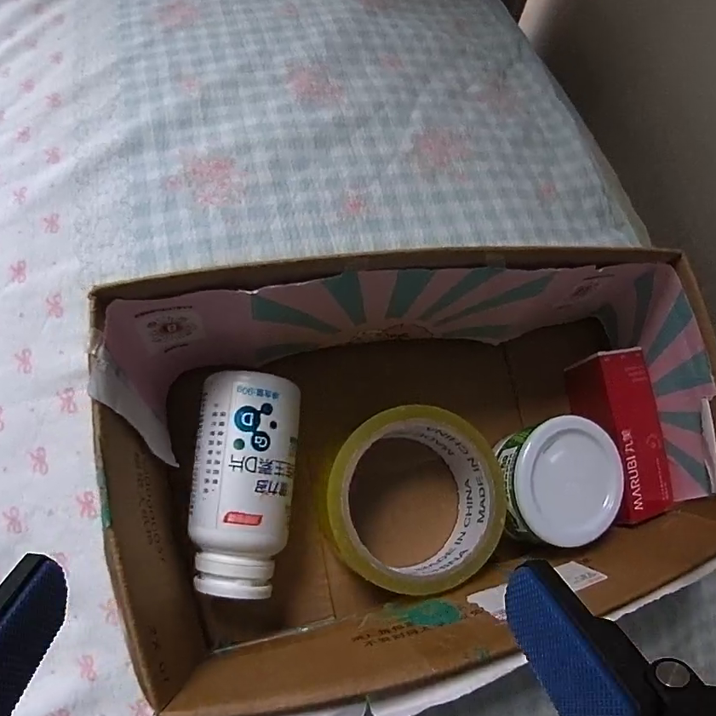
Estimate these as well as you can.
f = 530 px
Question: Were the carton at pixel [474, 335] exchanged with an item placed at the very middle of the picture, in which direction, left or right, would the carton at pixel [474, 335] be carried?
Answer: left

Question: If I pad the canvas so the carton at pixel [474, 335] ends up centred, which side needs the extra padding, left or right?
Answer: right

